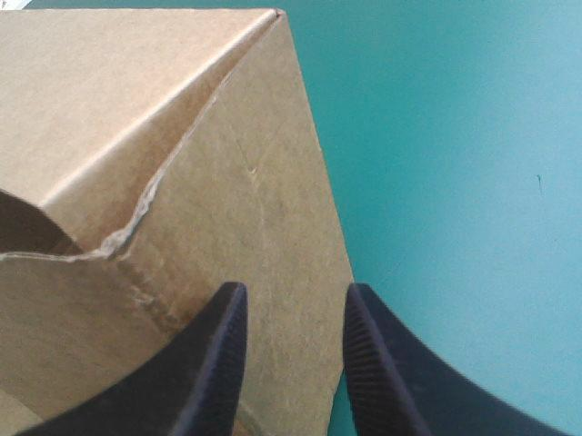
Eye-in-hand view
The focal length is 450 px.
Q1. how far should the hand go to the side and up or down to be in front of the box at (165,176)
A. left 0.029m and up 0.042m
B. left 0.029m and down 0.042m
C. right 0.029m and up 0.042m
D. right 0.029m and down 0.042m
A1. A

Q2. Say the depth of the box.
A. 0.034m
B. 0.059m
C. 0.020m
D. 0.101m
A2. D

